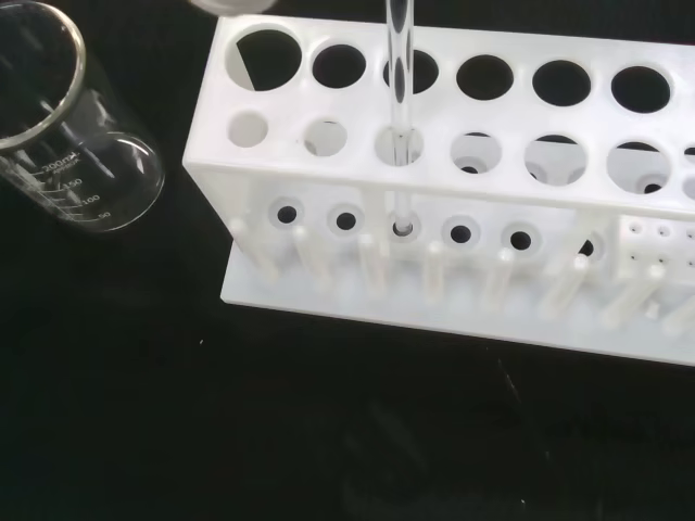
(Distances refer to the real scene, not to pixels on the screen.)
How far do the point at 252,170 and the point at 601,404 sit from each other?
182 millimetres

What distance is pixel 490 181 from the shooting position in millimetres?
237

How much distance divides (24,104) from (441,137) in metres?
0.19

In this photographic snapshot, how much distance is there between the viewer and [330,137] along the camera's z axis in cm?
25.8

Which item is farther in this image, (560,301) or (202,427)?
(202,427)

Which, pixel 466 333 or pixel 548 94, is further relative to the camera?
pixel 548 94

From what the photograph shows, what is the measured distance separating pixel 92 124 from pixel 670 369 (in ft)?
0.89

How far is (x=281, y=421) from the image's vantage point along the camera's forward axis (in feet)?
0.99

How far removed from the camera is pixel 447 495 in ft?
0.94

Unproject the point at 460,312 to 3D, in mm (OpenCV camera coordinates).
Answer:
(51, 24, 307)

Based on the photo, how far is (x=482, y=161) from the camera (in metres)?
0.33

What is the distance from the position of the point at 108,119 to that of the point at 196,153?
62 millimetres

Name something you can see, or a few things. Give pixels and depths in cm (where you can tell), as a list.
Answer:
- thin glass rod [400,65]
- white test tube rack [436,141]: 24.5 cm
- empty glass beaker [65,130]

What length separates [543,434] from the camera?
0.956ft

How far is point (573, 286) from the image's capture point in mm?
260

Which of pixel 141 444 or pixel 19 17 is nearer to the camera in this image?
pixel 19 17

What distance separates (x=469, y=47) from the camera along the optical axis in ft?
0.85

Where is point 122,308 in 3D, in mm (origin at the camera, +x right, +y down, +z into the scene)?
(-112, 23, 327)
